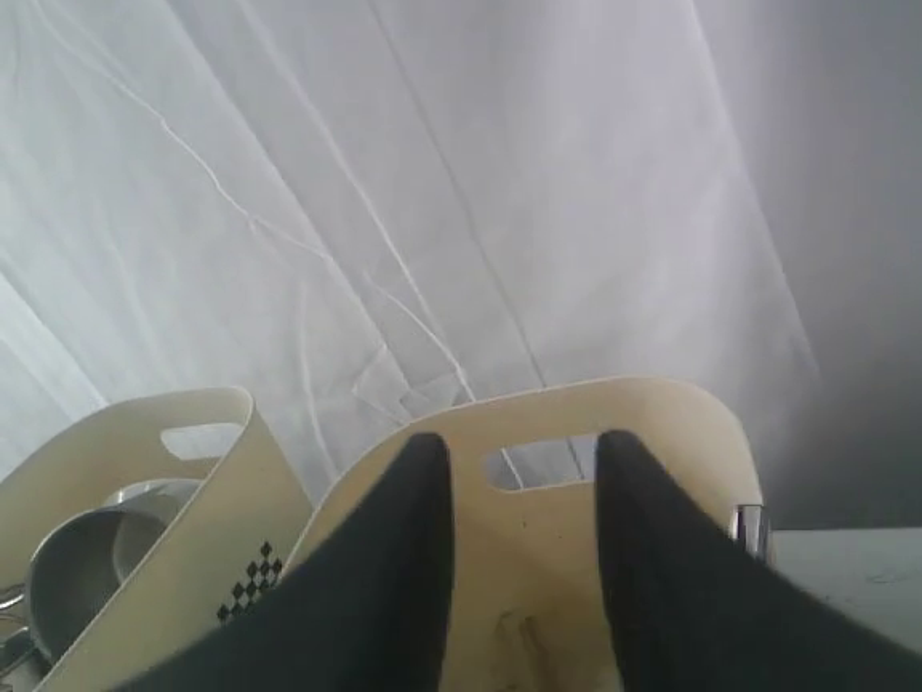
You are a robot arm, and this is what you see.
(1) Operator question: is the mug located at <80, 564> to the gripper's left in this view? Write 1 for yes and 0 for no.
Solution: 1
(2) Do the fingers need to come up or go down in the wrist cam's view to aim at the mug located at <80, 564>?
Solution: down
